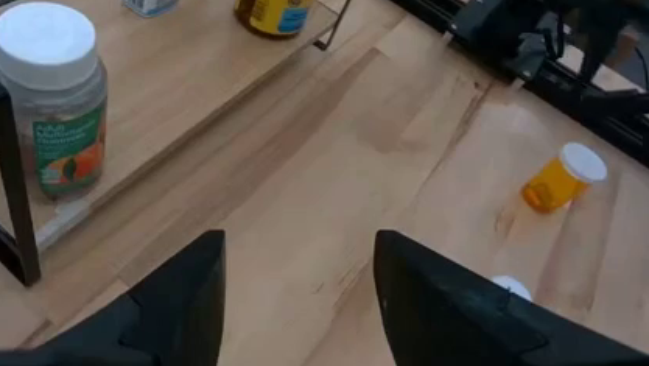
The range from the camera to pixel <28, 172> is 280 millimetres.
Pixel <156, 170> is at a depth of 407 millimetres.
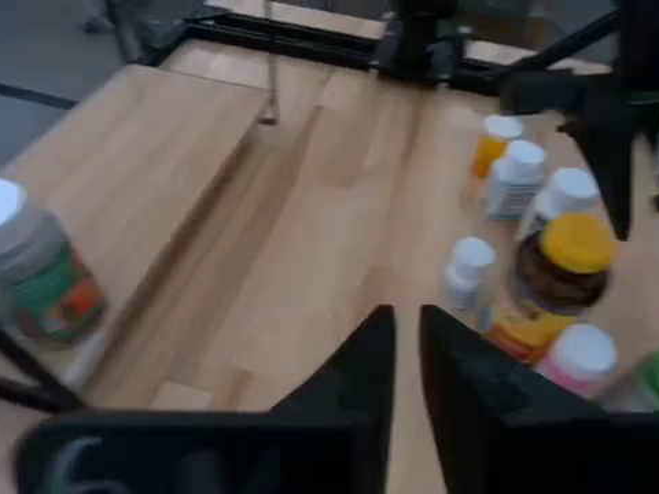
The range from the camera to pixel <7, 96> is 2350 millimetres.
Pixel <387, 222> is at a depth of 495 millimetres.
